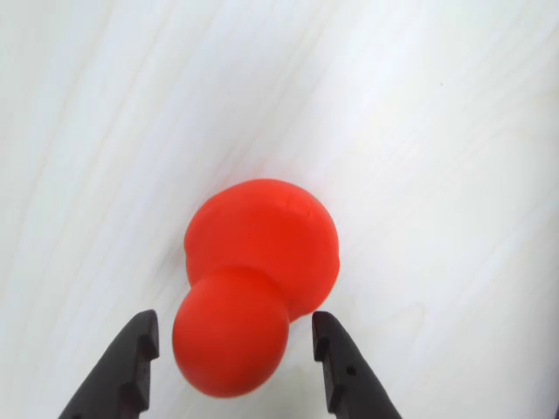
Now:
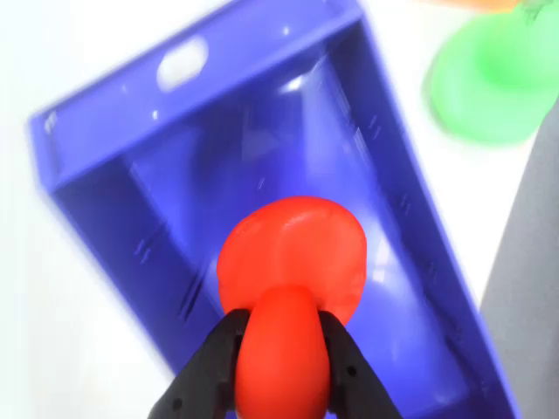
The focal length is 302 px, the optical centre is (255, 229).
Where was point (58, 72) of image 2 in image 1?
out of view
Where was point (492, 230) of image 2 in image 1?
out of view
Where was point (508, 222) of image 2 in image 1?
out of view
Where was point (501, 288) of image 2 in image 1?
out of view
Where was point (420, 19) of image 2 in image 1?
out of view
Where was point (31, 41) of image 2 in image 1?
out of view
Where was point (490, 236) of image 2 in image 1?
out of view
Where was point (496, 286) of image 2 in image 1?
out of view
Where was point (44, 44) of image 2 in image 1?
out of view
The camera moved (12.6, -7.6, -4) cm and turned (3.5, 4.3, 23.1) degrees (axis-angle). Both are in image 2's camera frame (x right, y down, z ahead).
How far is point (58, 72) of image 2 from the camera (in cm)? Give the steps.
Match in image 1: out of view, so can't triangulate
Depth by eye ≈ 16.3 cm
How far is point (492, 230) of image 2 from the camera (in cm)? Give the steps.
Match in image 1: out of view, so can't triangulate
Depth by eye ≈ 17.9 cm
